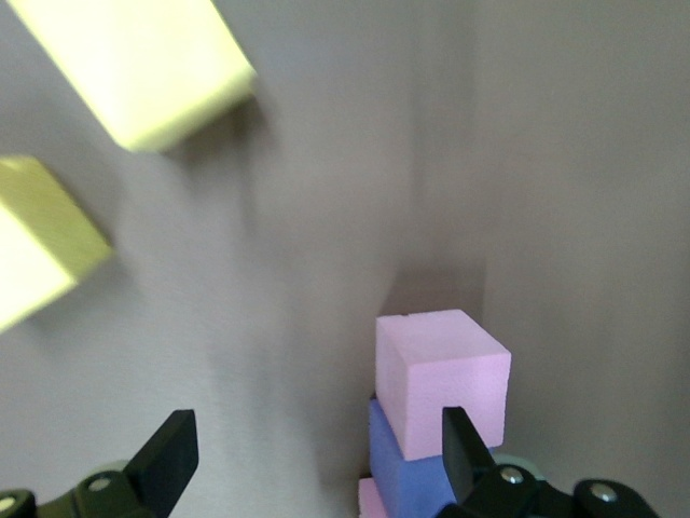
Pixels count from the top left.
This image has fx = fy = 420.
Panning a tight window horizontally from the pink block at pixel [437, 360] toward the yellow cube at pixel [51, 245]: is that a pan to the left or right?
left
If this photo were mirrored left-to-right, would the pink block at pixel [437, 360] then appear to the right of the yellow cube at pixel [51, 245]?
no
